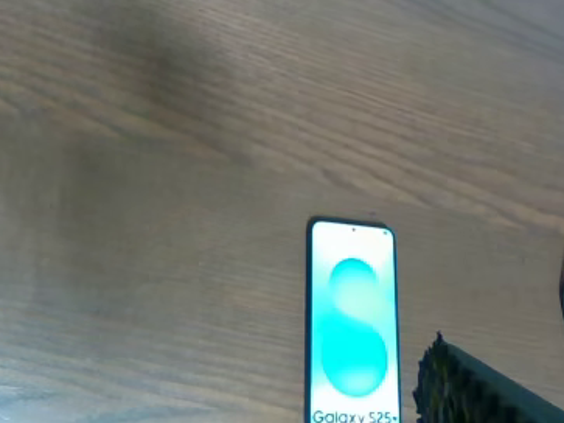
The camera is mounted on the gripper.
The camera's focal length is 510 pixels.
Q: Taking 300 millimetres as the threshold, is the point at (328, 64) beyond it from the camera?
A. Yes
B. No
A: A
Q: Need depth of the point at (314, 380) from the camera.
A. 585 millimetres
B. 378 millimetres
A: B
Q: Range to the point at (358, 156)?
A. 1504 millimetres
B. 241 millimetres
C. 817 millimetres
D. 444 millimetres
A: D
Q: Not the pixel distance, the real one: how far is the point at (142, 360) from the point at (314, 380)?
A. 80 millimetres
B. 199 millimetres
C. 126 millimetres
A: C
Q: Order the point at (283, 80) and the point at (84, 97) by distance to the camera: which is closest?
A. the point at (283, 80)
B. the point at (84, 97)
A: B
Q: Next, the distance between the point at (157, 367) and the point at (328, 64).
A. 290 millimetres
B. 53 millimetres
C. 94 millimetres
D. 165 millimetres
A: A
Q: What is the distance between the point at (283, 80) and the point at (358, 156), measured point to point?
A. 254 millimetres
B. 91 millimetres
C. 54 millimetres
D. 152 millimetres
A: B
